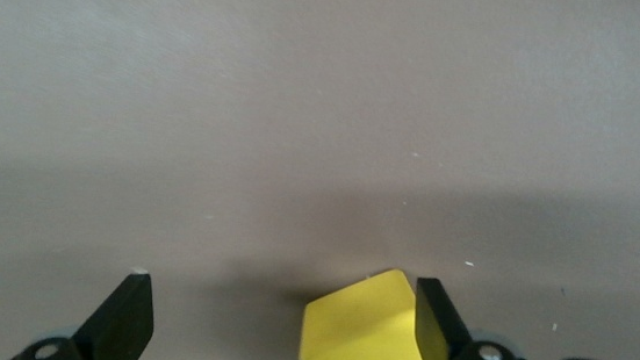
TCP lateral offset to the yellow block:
Right 2.6cm.
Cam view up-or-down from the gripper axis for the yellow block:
Down.
